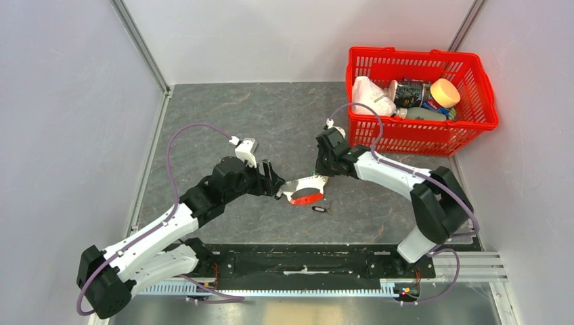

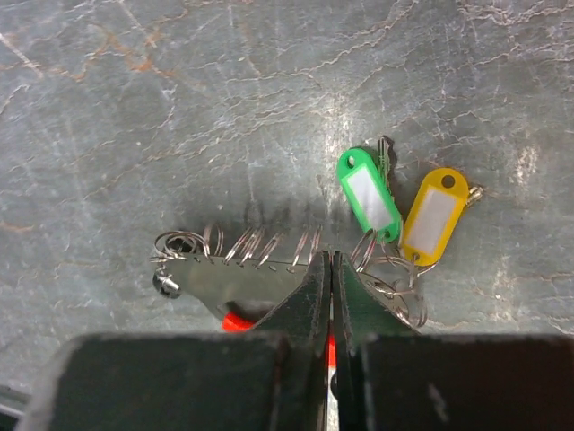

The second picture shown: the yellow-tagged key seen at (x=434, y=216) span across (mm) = 22
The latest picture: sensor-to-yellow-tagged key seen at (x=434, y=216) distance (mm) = 180
